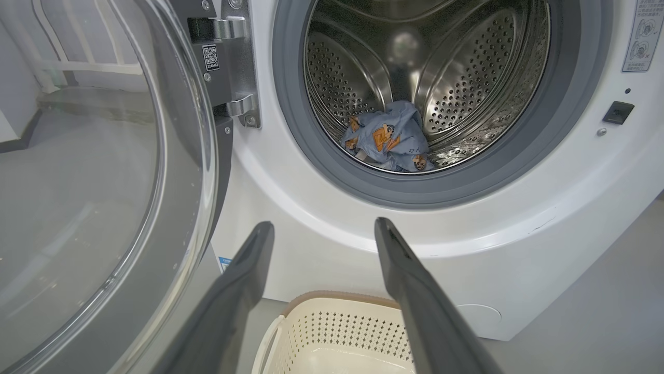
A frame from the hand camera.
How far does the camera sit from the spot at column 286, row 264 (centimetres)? around 42.1 centimetres
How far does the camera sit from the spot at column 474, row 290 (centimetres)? around 38.4 centimetres
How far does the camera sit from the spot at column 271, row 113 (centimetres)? around 29.3 centimetres
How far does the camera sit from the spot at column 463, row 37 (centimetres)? around 49.0 centimetres
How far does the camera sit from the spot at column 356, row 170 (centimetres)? around 34.6 centimetres
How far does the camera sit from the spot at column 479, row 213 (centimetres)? around 32.5 centimetres
